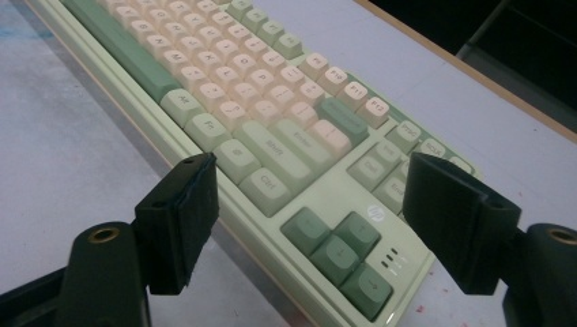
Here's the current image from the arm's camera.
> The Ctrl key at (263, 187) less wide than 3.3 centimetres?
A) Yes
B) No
A)
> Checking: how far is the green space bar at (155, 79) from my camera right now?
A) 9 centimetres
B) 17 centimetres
B)
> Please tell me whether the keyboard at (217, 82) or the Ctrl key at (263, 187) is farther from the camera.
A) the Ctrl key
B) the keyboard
B)
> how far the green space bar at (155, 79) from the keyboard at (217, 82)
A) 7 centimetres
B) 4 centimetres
B)
